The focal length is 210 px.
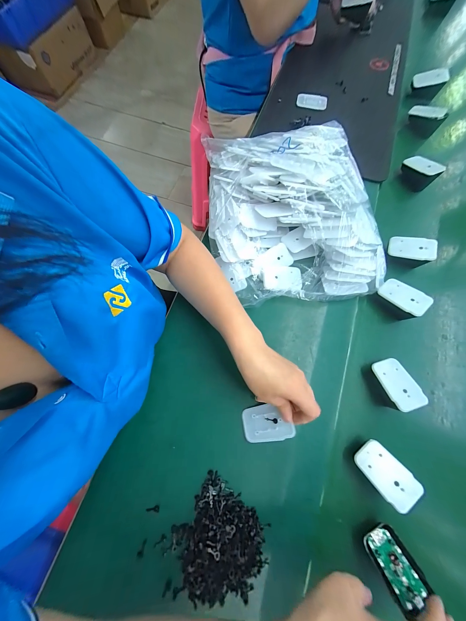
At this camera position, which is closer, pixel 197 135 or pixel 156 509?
pixel 156 509

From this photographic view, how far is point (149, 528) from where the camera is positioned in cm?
26.7

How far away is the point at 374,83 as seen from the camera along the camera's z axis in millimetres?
518

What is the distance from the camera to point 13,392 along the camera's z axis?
0.475 ft

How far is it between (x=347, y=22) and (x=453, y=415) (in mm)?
905

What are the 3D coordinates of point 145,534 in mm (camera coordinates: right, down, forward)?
(-110, 282, 265)

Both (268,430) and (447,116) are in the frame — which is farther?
(447,116)

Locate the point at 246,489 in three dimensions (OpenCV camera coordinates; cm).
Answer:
(1.8, 24.1, 28.3)

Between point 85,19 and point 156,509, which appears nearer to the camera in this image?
point 156,509

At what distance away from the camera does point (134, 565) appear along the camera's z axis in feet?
0.834

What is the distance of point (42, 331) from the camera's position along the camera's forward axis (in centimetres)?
13.2

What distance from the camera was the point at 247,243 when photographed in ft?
1.187

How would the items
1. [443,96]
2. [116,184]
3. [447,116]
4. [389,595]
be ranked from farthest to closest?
[443,96]
[447,116]
[389,595]
[116,184]

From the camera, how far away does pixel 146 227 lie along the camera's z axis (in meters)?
0.237

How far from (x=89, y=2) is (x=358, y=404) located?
2.653 metres

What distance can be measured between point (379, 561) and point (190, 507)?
233mm

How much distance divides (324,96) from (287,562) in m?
0.862

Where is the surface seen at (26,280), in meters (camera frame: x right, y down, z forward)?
(-0.115, -0.017, 0.117)

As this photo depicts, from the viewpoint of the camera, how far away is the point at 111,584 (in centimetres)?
24.6

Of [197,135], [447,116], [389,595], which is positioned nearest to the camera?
[389,595]

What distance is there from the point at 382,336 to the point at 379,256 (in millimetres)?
137

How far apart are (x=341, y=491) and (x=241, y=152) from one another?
1.813 feet

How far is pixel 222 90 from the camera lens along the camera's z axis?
630mm
